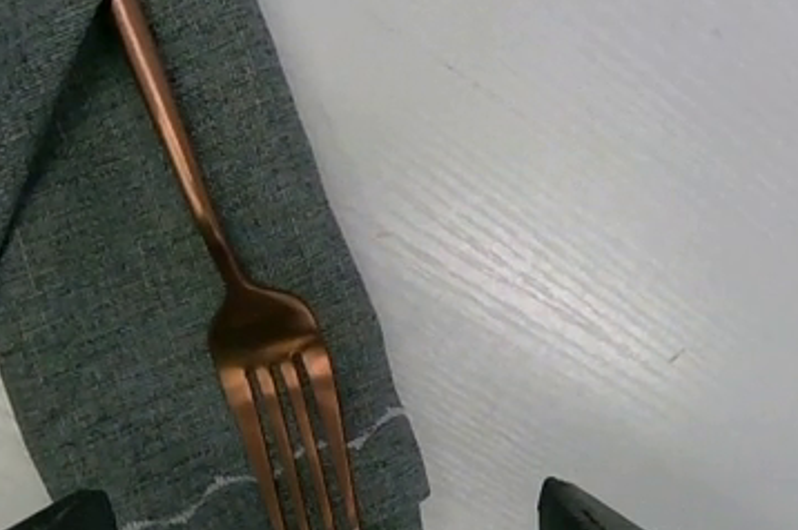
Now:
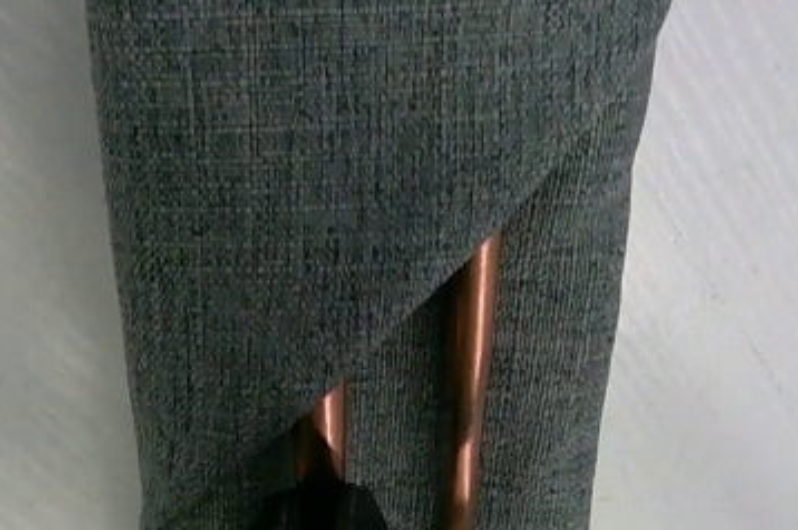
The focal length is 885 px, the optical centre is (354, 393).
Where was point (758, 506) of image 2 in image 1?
[533, 219]
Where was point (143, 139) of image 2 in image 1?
out of view
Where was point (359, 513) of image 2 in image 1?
on the gripper
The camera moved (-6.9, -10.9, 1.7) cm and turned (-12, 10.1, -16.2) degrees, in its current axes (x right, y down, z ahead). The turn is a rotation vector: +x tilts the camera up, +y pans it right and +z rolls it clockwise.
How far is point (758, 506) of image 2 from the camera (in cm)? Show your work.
Same point in image 1: (533, 219)
Lens distortion: small
Without the rotation = (533, 219) rotated by (12, -10.1, 16.2) degrees = (451, 63)
Shift in y = 63 − 506 = -443 px
Pixels from centre = 63 − 393 = -330 px
Depth = (focal length × move down − pixels from centre × move ahead) / shift = (885 × (-10.9) − (-330) × 1.7) / (-443) = (-9646.5 − (-561)) / (-443) = -9085.5 / (-443) = 20.5 cm
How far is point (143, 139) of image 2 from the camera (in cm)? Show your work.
Same point in image 1: out of view, so can't triangulate
Depth ≈ 12.4 cm
